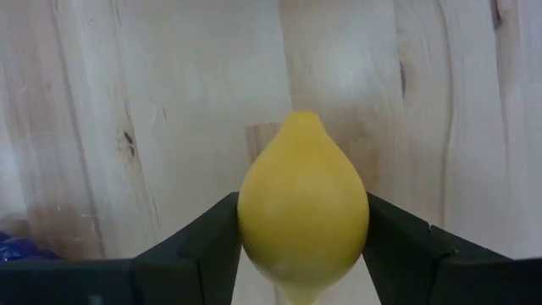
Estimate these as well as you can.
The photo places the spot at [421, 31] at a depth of 10.6 cm.
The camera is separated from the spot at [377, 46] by 10.8 cm.
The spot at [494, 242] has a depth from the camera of 11.1 cm.
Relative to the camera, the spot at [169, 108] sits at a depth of 11.8 cm.
